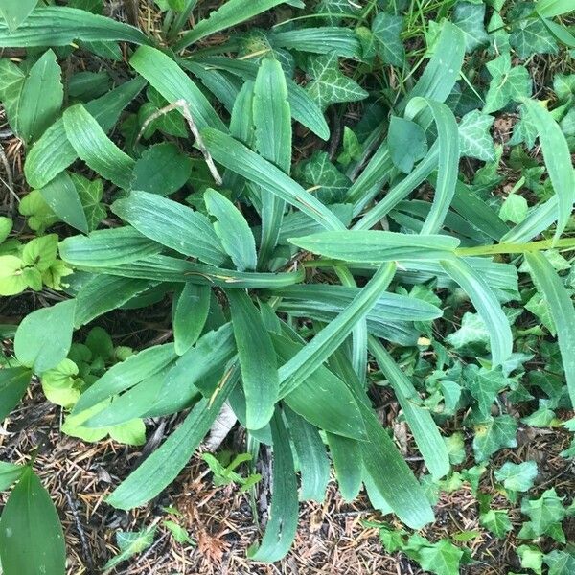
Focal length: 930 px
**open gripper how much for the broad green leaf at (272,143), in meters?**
0.024 m

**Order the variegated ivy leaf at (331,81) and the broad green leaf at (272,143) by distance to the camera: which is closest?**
The broad green leaf

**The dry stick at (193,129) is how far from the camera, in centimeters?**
65.8 cm

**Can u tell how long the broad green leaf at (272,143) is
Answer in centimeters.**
14.4 cm

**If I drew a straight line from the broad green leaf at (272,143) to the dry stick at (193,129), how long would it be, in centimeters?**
5.7 cm

